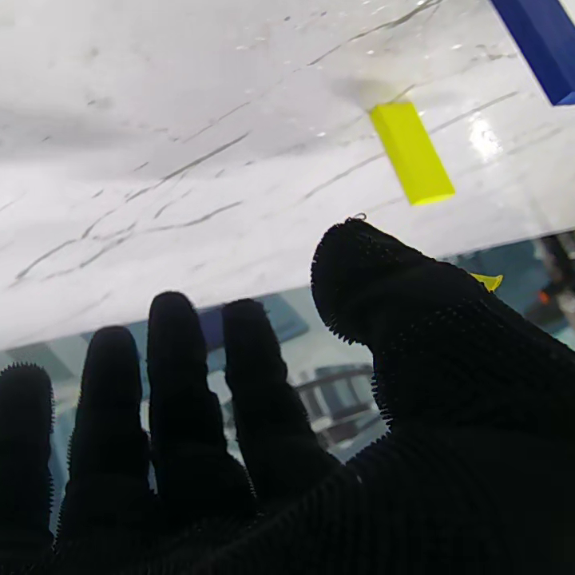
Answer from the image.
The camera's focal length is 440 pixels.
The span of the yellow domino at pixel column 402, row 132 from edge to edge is 0.02 meters.
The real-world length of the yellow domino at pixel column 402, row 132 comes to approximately 0.04 meters.
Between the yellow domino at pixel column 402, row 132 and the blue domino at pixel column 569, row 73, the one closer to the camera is the blue domino.
